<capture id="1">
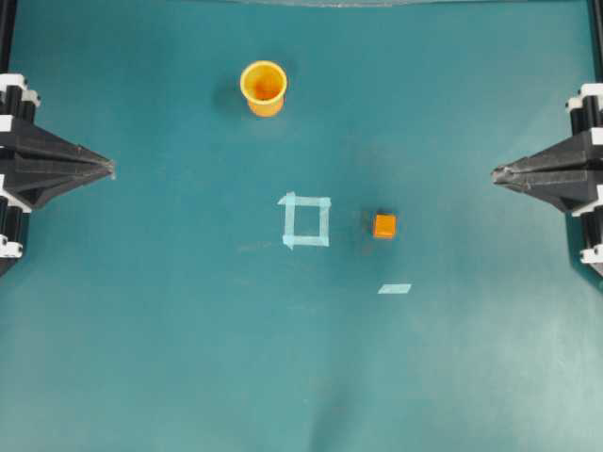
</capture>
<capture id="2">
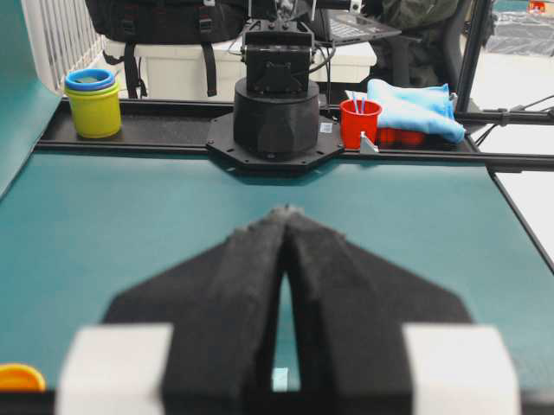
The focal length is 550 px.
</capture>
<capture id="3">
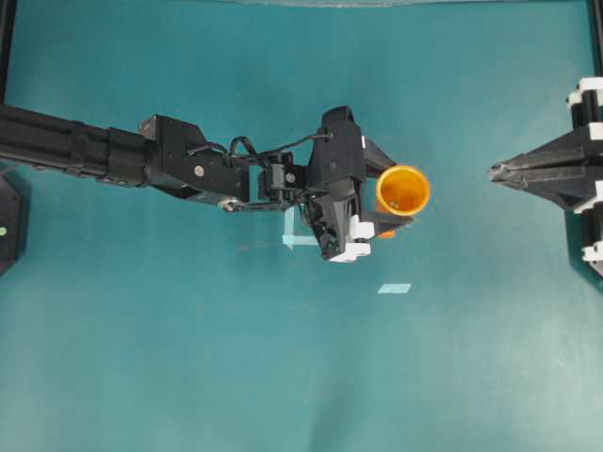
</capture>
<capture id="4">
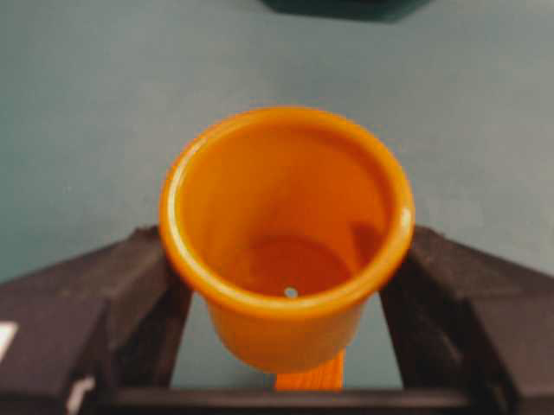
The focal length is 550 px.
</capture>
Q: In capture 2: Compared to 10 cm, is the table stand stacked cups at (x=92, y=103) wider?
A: no
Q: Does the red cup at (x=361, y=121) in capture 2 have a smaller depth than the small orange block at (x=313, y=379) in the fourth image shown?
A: no
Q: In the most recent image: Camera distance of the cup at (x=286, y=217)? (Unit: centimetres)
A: 15.5 cm
